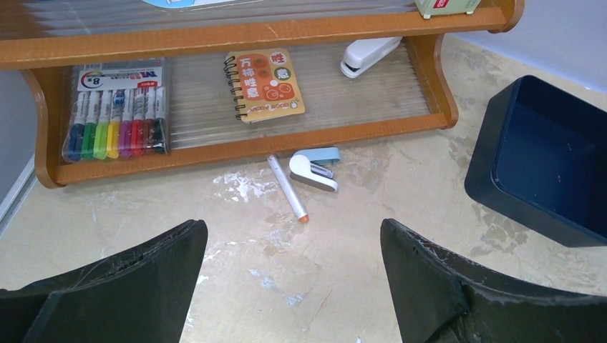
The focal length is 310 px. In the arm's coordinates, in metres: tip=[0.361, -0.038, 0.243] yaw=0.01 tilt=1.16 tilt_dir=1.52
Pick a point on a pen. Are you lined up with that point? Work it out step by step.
Pen: pixel (273, 160)
Where the gripper would land if lowered straight down: (272, 257)
Offset right in the image ≈ -0.005 m
Offset up in the image ≈ 0.116 m
Image right, in the arm's axes = (cos(yaw), sin(yaw)) = (cos(0.01), sin(0.01)) = (1.000, 0.010)
Image up, in the arm's axes = (-sin(yaw), cos(yaw)) = (-0.010, 1.000)
Move = offset right × image right + offset up × image up = -0.005 × (1.000, 0.010) + 0.116 × (-0.010, 1.000) = (-0.006, 0.116) m
New position = tip + move = (0.361, -0.038) + (-0.006, 0.116) = (0.355, 0.078) m
Distance to move = √((-0.006)² + 0.116²) = 0.116 m
Lined up (within 0.02 m)? 0.116 ≥ 0.02, so no
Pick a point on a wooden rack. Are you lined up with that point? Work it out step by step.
Wooden rack: pixel (45, 56)
Where the gripper would land if lowered straight down: (272, 257)
Offset right in the image ≈ -0.179 m
Offset up in the image ≈ 0.130 m
Image right, in the arm's axes = (cos(yaw), sin(yaw)) = (cos(0.01), sin(0.01)) = (1.000, 0.010)
Image up, in the arm's axes = (-sin(yaw), cos(yaw)) = (-0.010, 1.000)
Move = offset right × image right + offset up × image up = -0.179 × (1.000, 0.010) + 0.130 × (-0.010, 1.000) = (-0.180, 0.128) m
New position = tip + move = (0.361, -0.038) + (-0.180, 0.128) = (0.181, 0.090) m
Distance to move = √((-0.180)² + 0.128²) = 0.221 m
Lined up (within 0.02 m)? 0.221 ≥ 0.02, so no
